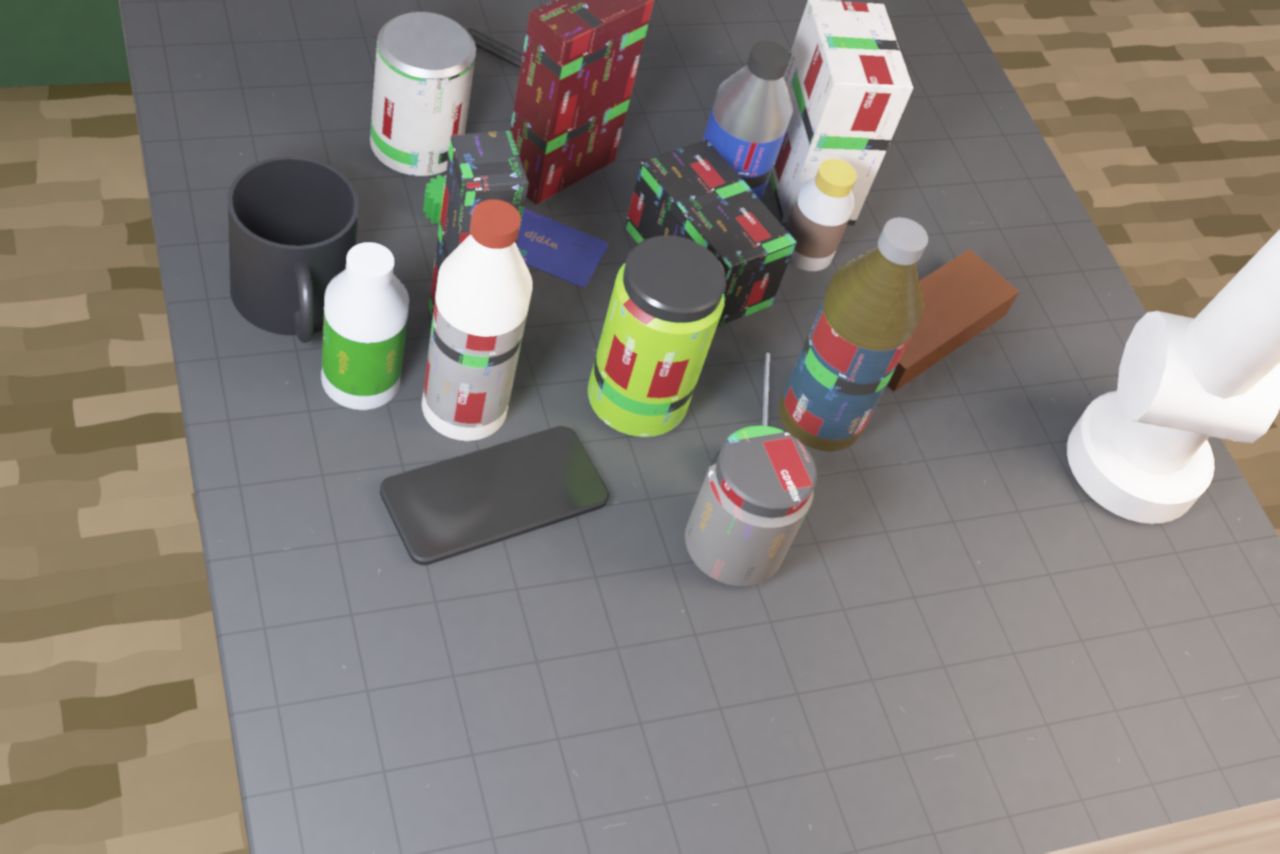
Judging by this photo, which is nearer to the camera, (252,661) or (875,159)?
(252,661)

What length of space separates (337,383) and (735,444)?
0.28m

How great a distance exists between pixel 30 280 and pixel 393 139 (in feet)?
3.12

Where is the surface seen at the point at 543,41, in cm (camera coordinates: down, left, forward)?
(-28.1, 7.0, 114.5)

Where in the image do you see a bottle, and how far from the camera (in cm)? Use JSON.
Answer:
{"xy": [821, 215], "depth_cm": 122.3}

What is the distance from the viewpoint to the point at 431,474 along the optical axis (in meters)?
1.08

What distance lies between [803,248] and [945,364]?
145 mm

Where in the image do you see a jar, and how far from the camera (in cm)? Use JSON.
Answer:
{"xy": [656, 335], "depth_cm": 104.4}

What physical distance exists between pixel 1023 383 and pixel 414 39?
542 millimetres

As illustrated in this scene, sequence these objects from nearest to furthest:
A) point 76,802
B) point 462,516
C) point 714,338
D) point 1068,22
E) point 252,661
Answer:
point 252,661
point 462,516
point 714,338
point 76,802
point 1068,22

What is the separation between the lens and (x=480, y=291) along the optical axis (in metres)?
0.99

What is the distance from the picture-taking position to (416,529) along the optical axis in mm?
1048

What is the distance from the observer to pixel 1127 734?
1.07 metres

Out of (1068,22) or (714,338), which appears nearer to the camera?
(714,338)

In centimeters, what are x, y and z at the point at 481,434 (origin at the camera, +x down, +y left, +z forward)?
(0.5, 11.2, 110.8)

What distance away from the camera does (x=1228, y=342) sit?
103.9 centimetres

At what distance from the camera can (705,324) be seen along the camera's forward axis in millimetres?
1049

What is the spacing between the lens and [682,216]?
3.885 feet

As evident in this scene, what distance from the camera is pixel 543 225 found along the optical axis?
124.5 centimetres
